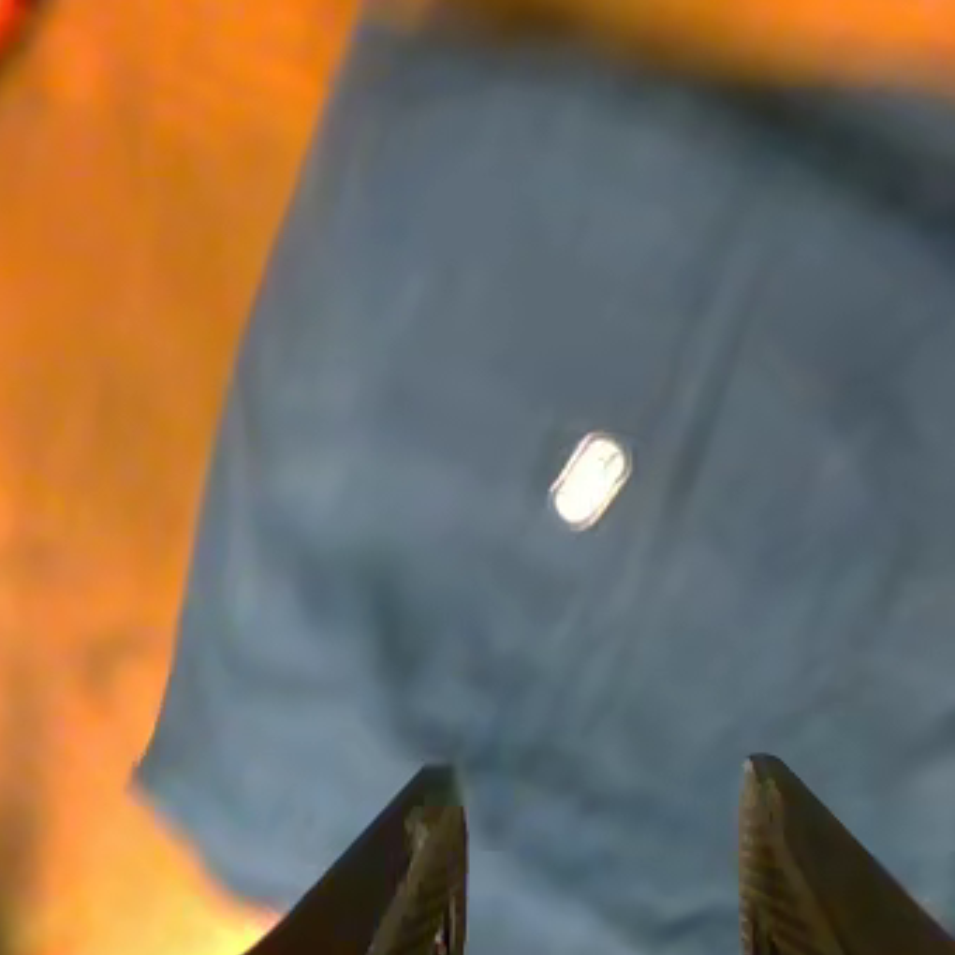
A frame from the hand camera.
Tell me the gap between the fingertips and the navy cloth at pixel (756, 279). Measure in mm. 197 mm.
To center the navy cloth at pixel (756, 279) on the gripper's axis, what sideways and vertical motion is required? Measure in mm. Right 45 mm, then up 20 mm.
